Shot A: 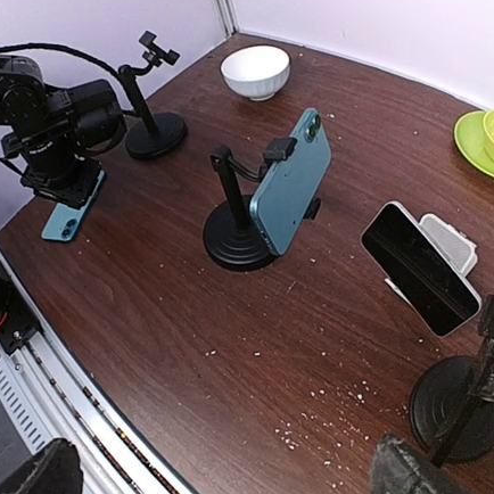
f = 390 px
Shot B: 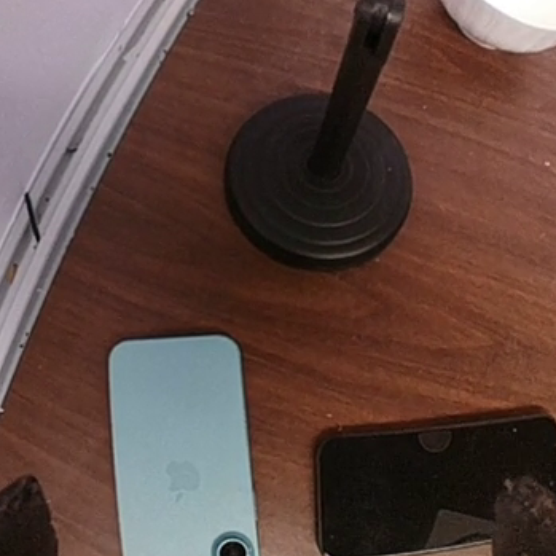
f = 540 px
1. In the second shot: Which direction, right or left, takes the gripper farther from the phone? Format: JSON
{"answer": "right"}
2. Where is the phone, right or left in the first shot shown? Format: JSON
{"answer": "right"}
